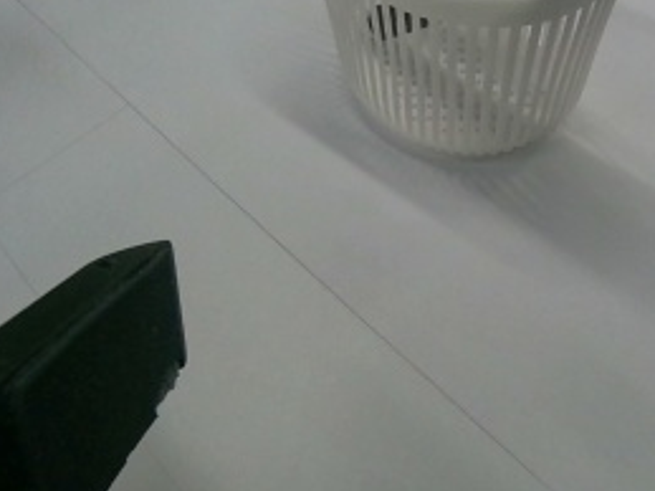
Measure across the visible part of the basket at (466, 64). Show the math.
Actual size ≈ 11.2 cm
Edge pixels: (337, 43), (598, 43)
Size in pixels = 598 - 337 = 261 px
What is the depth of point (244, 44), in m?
0.322
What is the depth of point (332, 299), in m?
0.233
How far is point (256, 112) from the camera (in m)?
0.294
